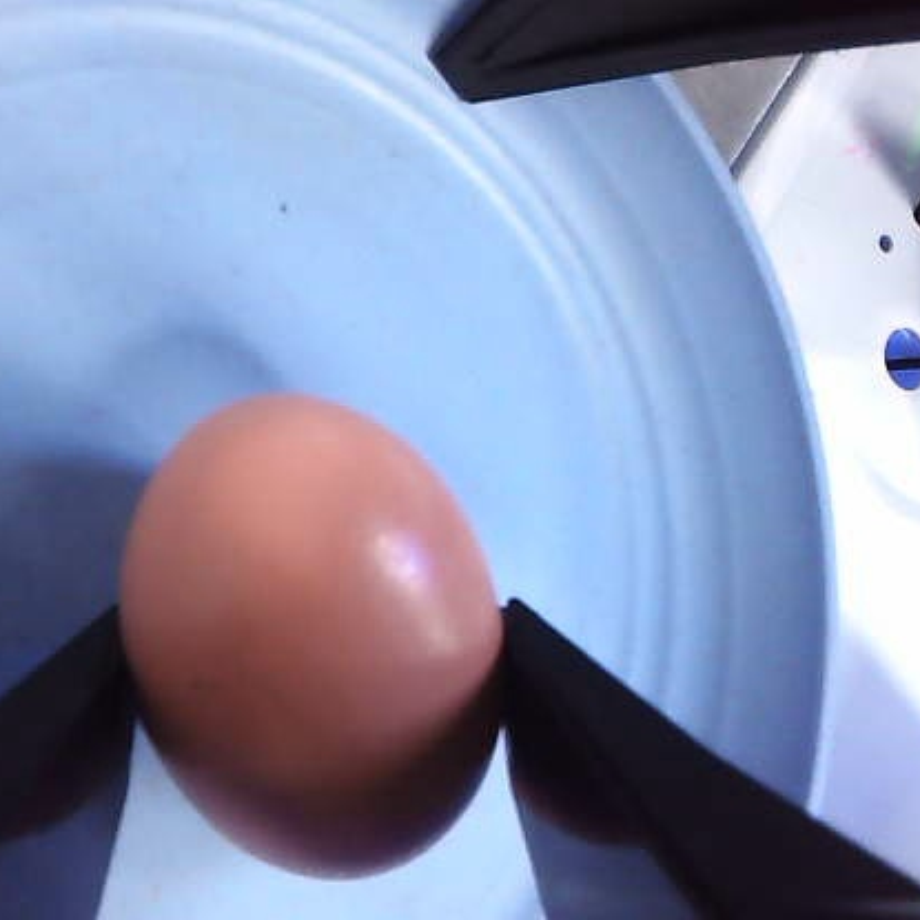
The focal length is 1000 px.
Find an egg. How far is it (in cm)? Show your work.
Location: (313, 635)
Edges: (248, 399), (378, 869)
Apparent size = √((378 − 248)² + (869 − 399)²) = 488 px
Actual size ≈ 7.3 cm
Distance = focal length × actual size ÷ apparent size = 1000 × 7.3 ÷ 488 = 15.0 cm
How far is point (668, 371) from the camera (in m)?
0.182
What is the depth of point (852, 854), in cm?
7.3
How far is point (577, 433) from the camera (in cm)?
18.1
